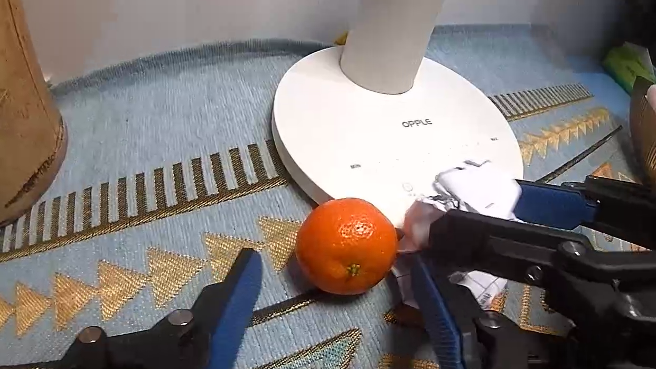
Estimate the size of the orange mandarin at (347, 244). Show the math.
Physical span ≈ 3.6 cm
Endpoints: (307, 279), (383, 215)
Span in the image = sqrt((383 - 307)^2 + (279 - 215)^2) = 99 px
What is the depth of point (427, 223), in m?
0.110
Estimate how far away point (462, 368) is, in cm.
6.4
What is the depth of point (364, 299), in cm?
13.0
